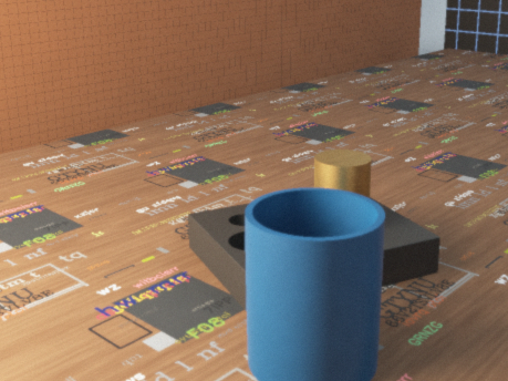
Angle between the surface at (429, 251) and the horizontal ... 90°
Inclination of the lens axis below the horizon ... 20°
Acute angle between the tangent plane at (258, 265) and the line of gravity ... 0°
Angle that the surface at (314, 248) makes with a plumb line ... 0°
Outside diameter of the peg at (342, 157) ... 4cm
